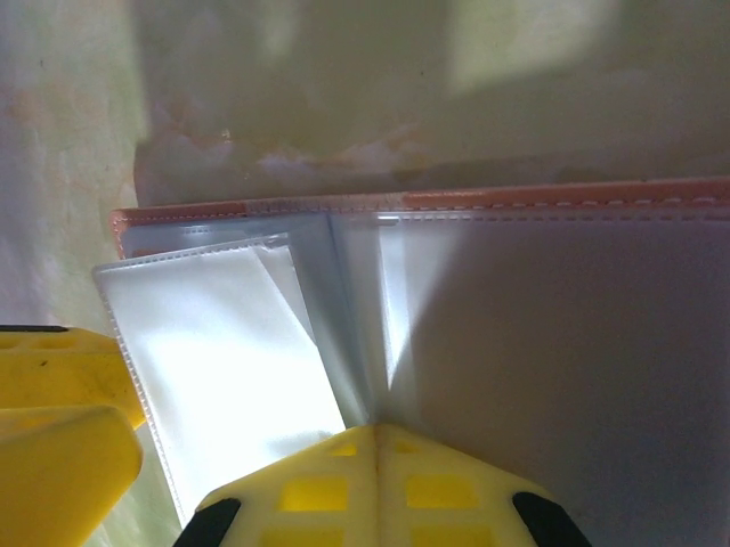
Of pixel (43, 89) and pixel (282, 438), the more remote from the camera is pixel (43, 89).
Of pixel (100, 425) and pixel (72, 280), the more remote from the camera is pixel (72, 280).
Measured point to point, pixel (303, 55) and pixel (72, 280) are 14.7 cm apart.
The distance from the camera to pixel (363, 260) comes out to 8.5 cm.
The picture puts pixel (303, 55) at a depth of 8.5 cm.
